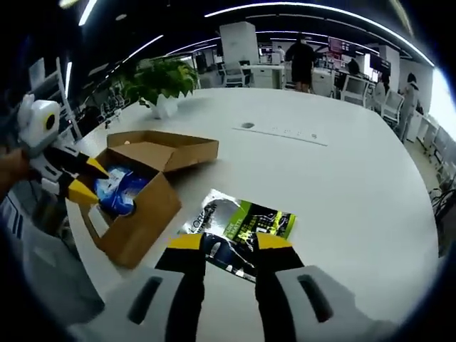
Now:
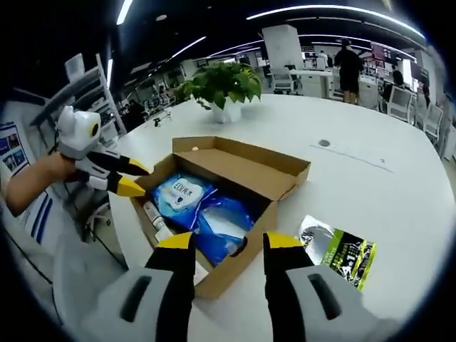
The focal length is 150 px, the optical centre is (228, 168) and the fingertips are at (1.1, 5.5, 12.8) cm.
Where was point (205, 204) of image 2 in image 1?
[125, 186]
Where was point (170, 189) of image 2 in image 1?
[106, 179]
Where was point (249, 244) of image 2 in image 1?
[141, 209]
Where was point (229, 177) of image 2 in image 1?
[142, 160]
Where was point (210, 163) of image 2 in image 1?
[133, 152]
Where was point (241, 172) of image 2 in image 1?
[153, 156]
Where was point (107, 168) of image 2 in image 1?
[60, 168]
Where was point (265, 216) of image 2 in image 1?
[152, 185]
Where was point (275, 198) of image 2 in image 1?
[161, 169]
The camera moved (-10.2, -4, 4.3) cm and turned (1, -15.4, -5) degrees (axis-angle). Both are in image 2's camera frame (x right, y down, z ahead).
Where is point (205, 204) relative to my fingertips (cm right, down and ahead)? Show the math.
Match in image 1: (125, 186)
Lens distortion: too large to triangulate
Depth ≈ 25.9 cm
Right of the camera ≈ -4.1 cm
Down from the camera ≈ 6.4 cm
Offset = (right, down, depth) - fingertips = (-4.1, 6.4, 25.9) - (1.1, 5.5, 12.8) = (-5.2, 0.9, 13.1) cm
Would the fingertips close on that exact spot? no
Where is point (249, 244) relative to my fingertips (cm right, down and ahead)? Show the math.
Match in image 1: (141, 209)
Lens distortion: too large to triangulate
Depth ≈ 16.4 cm
Right of the camera ≈ 2.6 cm
Down from the camera ≈ 9.2 cm
Offset = (right, down, depth) - fingertips = (2.6, 9.2, 16.4) - (1.1, 5.5, 12.8) = (1.5, 3.7, 3.6) cm
Would the fingertips close on that exact spot? no
